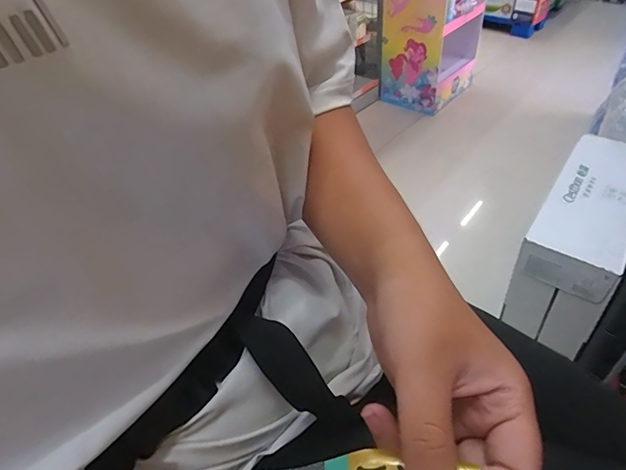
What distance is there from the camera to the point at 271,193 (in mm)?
277

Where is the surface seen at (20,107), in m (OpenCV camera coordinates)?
(-0.099, -0.044, 0.157)

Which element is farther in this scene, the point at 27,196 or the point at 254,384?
the point at 254,384

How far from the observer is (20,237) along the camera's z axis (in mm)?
174

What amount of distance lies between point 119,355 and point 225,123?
12.5cm

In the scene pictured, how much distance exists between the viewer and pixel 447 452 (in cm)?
16.8

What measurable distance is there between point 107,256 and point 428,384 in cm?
15.4

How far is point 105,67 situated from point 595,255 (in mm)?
874

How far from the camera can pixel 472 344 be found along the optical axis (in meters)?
0.206

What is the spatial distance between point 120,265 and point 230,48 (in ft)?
0.370

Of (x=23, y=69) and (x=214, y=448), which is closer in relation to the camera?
(x=23, y=69)

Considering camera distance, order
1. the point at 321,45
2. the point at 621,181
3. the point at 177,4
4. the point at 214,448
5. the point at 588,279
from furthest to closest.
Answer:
the point at 621,181 → the point at 588,279 → the point at 321,45 → the point at 214,448 → the point at 177,4

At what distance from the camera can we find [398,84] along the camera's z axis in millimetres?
2000

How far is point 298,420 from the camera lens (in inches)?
12.52

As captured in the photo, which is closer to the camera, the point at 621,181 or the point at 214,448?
the point at 214,448

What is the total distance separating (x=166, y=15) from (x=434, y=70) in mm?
1917

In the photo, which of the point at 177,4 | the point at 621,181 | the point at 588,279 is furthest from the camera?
the point at 621,181

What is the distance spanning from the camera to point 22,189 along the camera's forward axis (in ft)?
0.552

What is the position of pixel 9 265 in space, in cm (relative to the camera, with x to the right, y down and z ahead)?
(-11.2, 1.1, 17.4)

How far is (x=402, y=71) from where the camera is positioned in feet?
6.458

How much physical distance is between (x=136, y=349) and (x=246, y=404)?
0.095m

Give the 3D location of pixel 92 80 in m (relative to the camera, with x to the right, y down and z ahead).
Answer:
(-0.081, -0.058, 0.168)

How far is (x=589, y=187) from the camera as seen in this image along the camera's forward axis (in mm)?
925
